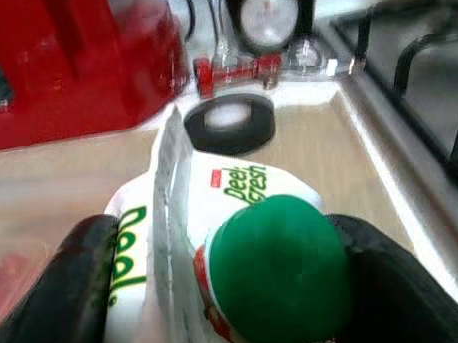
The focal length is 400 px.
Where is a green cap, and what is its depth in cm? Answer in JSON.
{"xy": [277, 260], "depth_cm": 7.0}
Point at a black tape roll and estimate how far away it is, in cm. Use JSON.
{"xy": [228, 124], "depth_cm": 31.1}
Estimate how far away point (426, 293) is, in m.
0.063
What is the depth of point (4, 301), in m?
0.188
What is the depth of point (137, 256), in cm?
7.7
